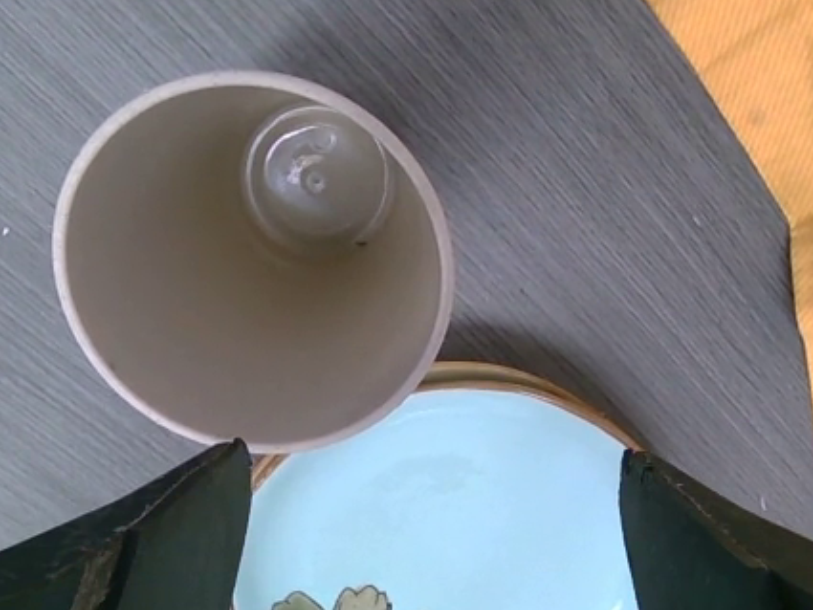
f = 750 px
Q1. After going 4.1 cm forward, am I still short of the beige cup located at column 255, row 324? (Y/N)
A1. Y.

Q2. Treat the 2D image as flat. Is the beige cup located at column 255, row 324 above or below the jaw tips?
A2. Above.

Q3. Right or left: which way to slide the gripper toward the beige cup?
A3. left

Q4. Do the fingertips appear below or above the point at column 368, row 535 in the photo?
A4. Above.

